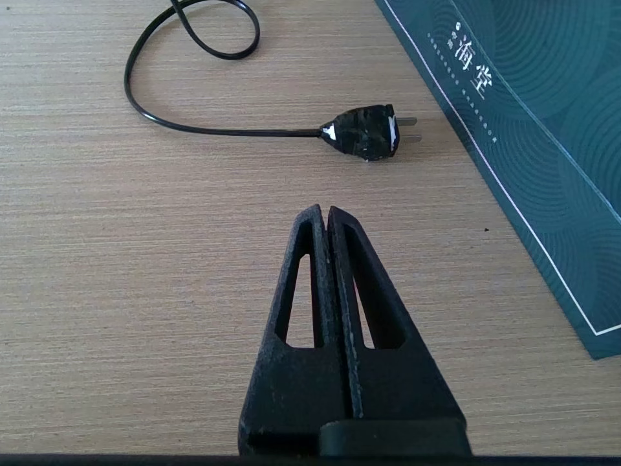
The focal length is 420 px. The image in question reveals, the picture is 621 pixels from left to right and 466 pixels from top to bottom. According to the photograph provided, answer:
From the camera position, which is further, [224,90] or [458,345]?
[224,90]

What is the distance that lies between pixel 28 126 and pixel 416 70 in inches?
10.62

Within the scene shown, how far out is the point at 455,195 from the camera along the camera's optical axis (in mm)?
273

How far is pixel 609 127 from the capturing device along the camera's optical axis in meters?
0.20

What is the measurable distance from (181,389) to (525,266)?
20.9 centimetres

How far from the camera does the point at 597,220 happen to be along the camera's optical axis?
21.7 cm

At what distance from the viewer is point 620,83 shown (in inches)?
7.37

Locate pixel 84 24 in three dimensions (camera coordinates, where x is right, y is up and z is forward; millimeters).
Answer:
(-168, 154, 298)

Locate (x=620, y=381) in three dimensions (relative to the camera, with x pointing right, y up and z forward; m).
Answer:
(0.168, -0.081, 0.233)

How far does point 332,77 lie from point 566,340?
0.728 ft

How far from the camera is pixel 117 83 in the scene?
0.28 metres

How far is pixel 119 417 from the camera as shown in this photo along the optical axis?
19.4 centimetres

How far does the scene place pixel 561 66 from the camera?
0.21 m

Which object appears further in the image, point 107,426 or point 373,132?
point 373,132

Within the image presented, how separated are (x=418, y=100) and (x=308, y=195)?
0.11 m

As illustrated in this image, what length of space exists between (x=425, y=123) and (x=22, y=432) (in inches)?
11.59

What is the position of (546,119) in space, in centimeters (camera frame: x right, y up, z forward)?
(12.5, 6.0, 22.7)

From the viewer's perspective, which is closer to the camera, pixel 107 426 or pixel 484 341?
pixel 107 426

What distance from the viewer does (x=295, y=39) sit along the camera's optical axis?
0.31m

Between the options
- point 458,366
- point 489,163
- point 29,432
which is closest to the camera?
point 29,432

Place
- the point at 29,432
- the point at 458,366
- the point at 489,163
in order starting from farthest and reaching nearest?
the point at 489,163, the point at 458,366, the point at 29,432

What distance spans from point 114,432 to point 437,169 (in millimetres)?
239

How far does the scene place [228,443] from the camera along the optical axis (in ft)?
0.63
